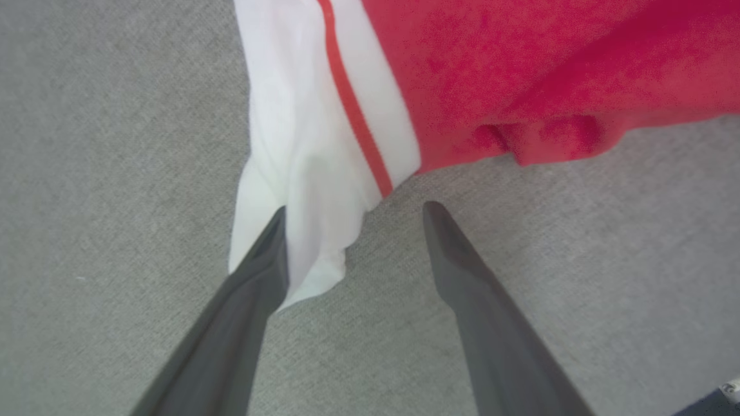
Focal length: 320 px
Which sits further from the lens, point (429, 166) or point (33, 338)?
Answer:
Point (33, 338) is further.
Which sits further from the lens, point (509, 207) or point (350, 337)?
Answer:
Point (350, 337) is further.
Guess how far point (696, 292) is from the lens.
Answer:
Maybe 11.2 centimetres.
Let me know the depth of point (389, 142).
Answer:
10.6 centimetres from the camera.
